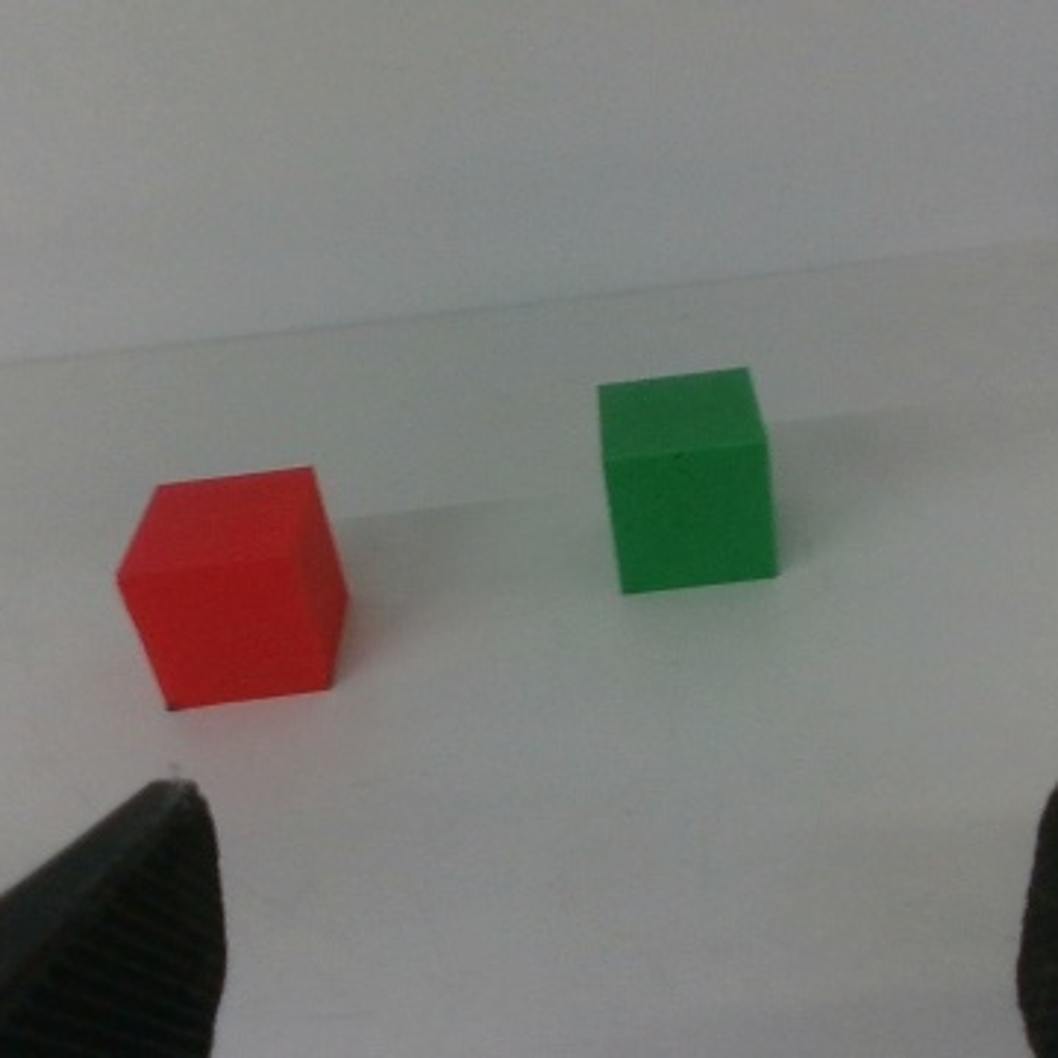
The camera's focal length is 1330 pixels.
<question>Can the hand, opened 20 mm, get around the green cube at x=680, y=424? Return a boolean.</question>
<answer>False</answer>
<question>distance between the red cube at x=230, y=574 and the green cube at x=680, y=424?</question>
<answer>137 mm.</answer>
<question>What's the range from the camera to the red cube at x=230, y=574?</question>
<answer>371 mm.</answer>
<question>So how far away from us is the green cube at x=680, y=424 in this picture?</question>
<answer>396 mm.</answer>
